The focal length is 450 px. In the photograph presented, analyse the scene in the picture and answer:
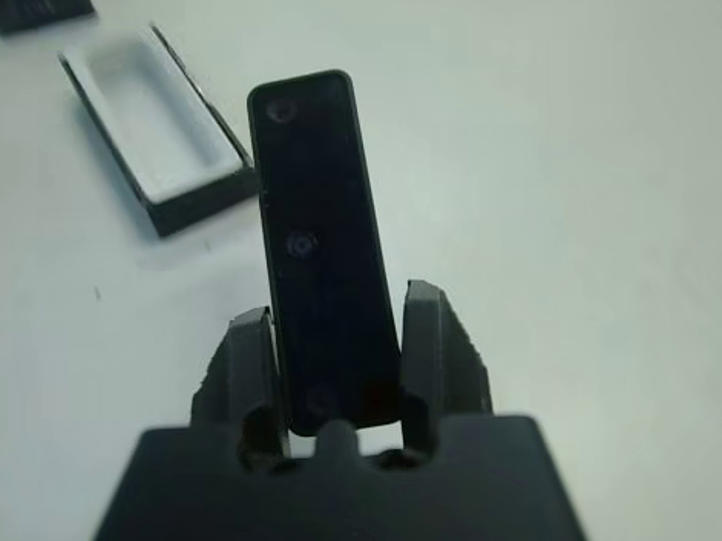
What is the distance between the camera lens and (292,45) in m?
0.266

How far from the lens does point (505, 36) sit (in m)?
0.281

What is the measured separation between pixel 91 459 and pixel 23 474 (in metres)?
0.022

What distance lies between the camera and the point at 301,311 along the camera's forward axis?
4.26 inches

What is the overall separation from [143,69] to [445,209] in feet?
0.532

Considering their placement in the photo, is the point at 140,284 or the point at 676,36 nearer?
the point at 140,284

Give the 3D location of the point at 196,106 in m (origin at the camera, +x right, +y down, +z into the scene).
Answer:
(-0.072, -0.071, 0.205)

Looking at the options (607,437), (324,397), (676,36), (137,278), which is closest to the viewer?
(324,397)

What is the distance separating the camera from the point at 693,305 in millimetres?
197

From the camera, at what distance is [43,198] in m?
0.203

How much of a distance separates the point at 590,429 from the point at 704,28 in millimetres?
276

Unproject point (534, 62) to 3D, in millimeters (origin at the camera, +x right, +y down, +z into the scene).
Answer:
(96, -115, 271)

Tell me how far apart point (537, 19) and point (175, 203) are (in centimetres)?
24.0

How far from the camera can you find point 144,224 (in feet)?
0.656

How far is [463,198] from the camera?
21.9 cm

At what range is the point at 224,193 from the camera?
201 mm

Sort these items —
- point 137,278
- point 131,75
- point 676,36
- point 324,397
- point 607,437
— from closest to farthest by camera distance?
point 324,397 → point 607,437 → point 137,278 → point 131,75 → point 676,36

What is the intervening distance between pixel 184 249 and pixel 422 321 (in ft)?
0.444

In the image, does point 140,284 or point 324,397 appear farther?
point 140,284

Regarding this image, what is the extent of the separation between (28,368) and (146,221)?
0.075 meters

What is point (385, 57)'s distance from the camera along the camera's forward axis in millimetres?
266

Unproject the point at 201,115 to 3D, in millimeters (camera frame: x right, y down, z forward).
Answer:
(-69, -66, 203)

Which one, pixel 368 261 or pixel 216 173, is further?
pixel 216 173
